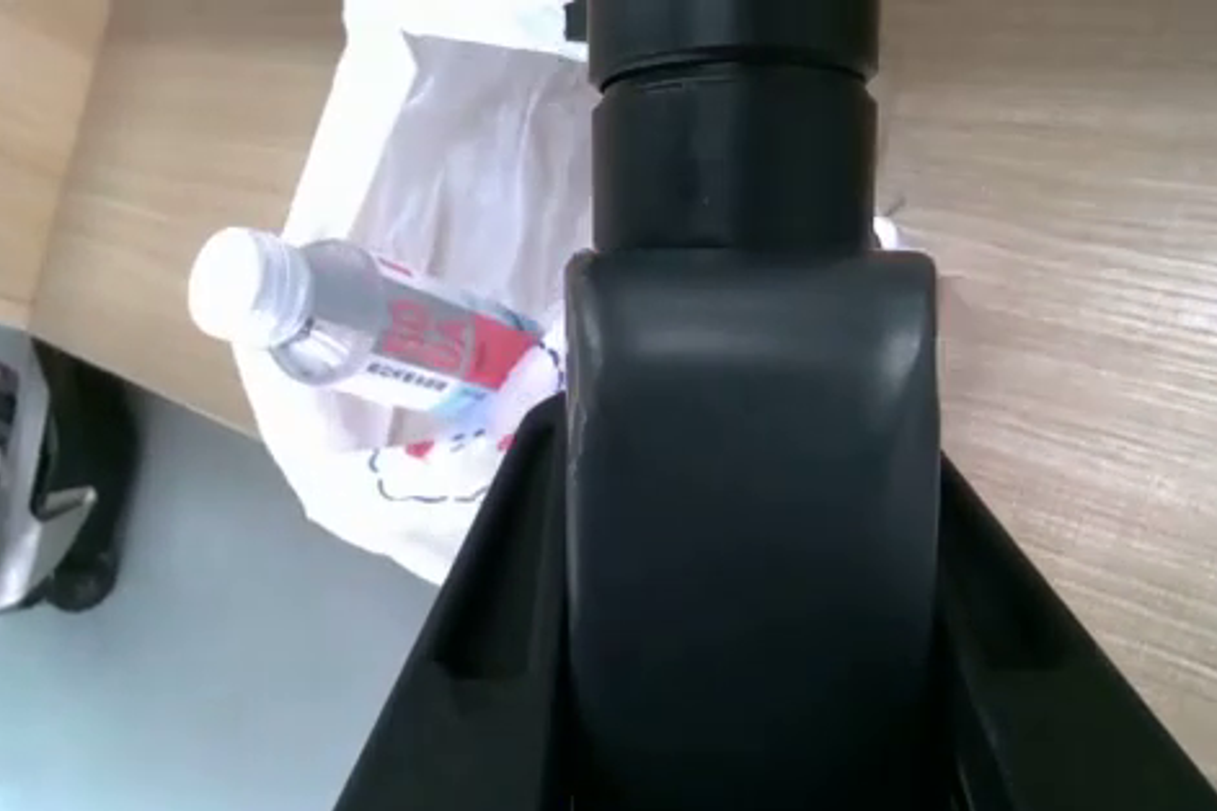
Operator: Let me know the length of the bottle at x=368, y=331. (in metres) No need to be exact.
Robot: That's around 0.13 m.
